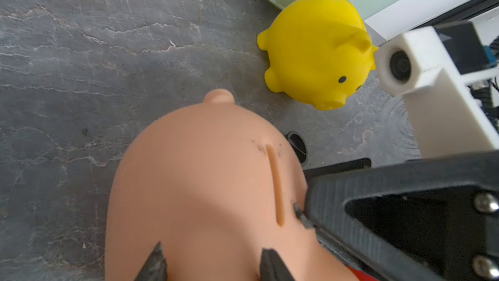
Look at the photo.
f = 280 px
How far to the side of the end effector does the pink piggy bank seen at (203,193) lie in cm?
Just about 0.3 centimetres to the left.
Determine the axial distance between the fingertips and the pink piggy bank seen at (203,193). (Unit: cm)
Close to 1.9 centimetres.
